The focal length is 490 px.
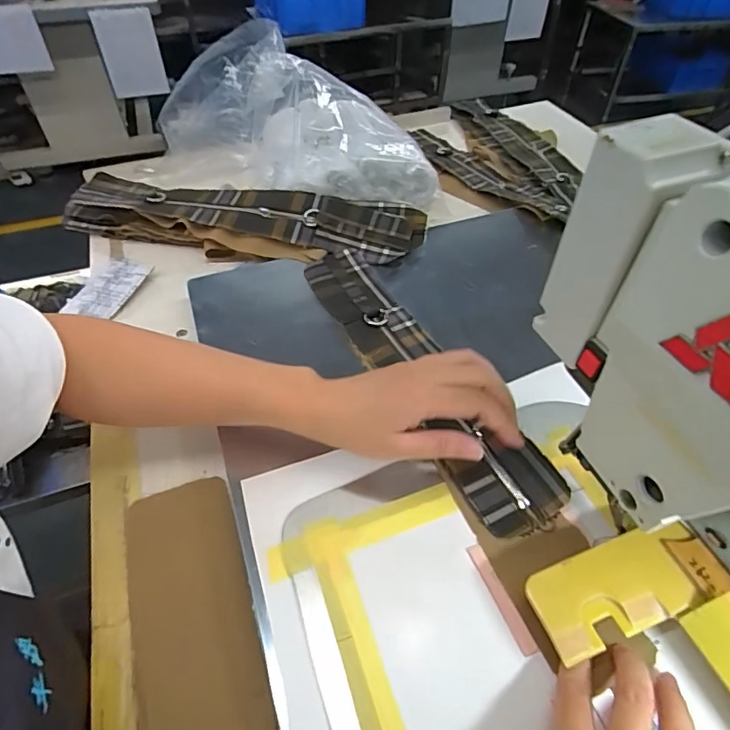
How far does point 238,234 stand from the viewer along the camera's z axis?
1.947ft

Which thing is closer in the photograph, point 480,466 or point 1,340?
point 1,340

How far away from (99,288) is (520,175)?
585 millimetres

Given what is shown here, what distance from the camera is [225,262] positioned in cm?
60.5

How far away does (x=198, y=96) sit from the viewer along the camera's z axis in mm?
655

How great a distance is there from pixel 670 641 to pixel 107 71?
2.33 meters

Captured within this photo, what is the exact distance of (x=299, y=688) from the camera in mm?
298

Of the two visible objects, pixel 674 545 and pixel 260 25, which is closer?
pixel 674 545

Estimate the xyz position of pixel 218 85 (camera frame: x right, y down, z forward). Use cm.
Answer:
(-18.9, -36.2, 63.6)

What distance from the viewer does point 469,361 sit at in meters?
0.36

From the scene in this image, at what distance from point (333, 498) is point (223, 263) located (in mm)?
355

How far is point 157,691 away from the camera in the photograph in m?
0.32

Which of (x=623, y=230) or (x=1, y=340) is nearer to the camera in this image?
(x=623, y=230)

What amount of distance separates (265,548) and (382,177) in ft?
1.56

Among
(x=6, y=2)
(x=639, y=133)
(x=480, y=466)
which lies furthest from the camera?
(x=6, y=2)

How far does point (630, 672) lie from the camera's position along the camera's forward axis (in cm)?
27.1

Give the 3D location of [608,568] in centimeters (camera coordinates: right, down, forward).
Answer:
(15.5, 12.9, 31.3)

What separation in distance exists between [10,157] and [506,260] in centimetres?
243.0

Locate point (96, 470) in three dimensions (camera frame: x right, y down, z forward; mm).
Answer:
(-224, 88, 411)

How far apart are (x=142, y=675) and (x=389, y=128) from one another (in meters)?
0.64

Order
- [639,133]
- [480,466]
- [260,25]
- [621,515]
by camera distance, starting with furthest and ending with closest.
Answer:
[260,25] → [480,466] → [621,515] → [639,133]

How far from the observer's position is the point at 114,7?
1.71 m

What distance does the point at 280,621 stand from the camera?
32.0 centimetres
